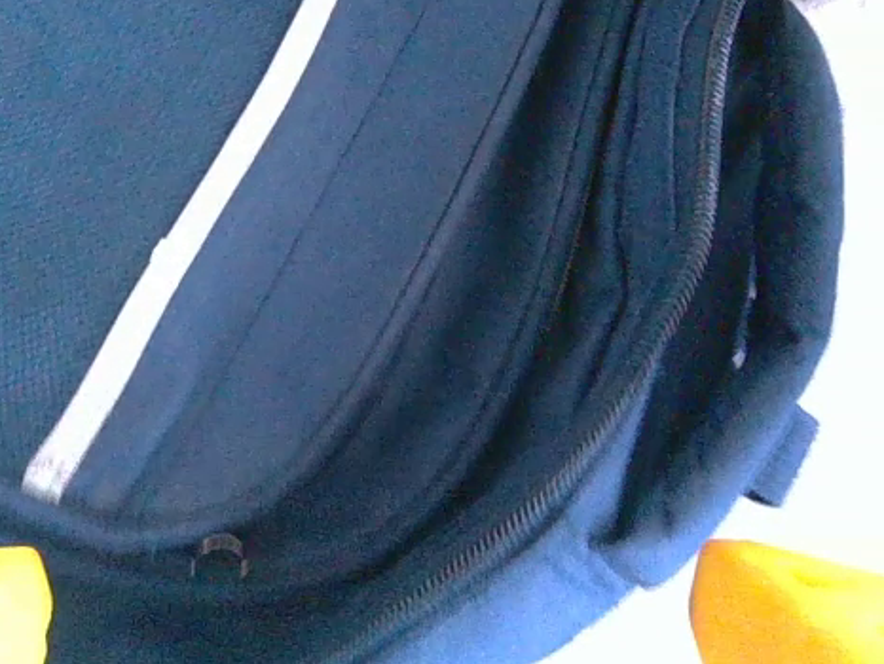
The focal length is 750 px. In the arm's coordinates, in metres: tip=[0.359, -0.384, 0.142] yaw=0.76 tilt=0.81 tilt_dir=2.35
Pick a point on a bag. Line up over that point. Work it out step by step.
Bag: at (310, 241)
Spot straight below the gripper: (372, 589)
Error right in the picture: about -0.014 m
Error up in the picture: about 0.075 m
Picture right, in the arm's axes = (cos(yaw), sin(yaw)) = (cos(0.76), sin(0.76)) = (0.725, 0.689)
Picture up, in the arm's axes = (-sin(yaw), cos(yaw)) = (-0.689, 0.725)
Move = error right * picture right + error up * picture up = -0.014 * (0.725, 0.689) + 0.075 * (-0.689, 0.725) = (-0.062, 0.045) m
New position = tip + move = (0.359, -0.384) + (-0.062, 0.045) = (0.297, -0.339) m
Length of the move = sqrt((-0.062)^2 + 0.045^2) = 0.077 m
Lined up before moving (within 0.02 m)? 0.077 >= 0.02, so no
